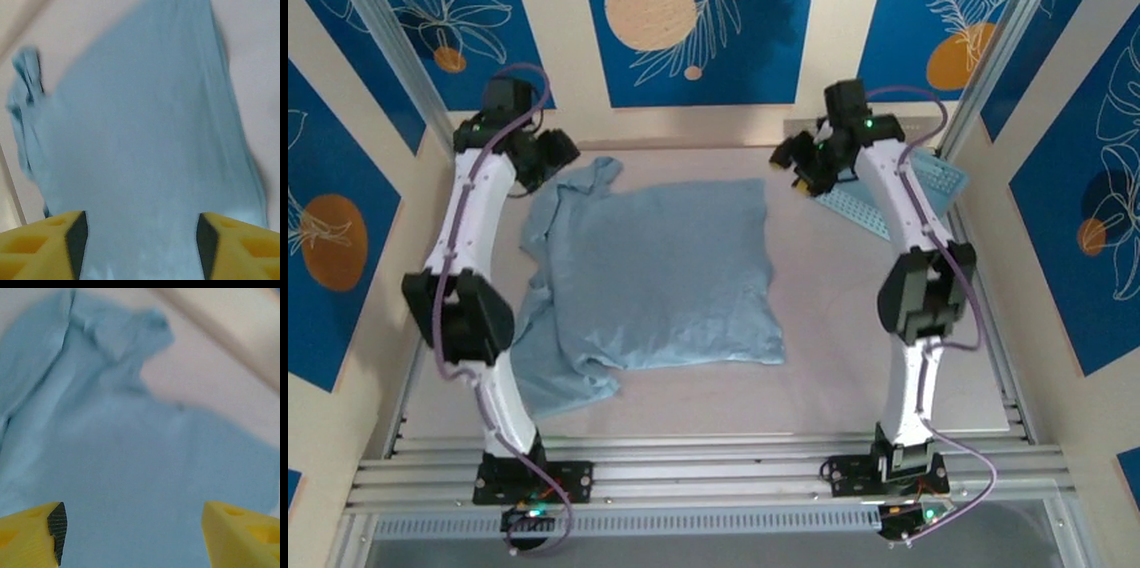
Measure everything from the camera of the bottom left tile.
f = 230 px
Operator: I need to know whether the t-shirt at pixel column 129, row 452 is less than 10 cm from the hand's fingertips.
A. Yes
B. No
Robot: B
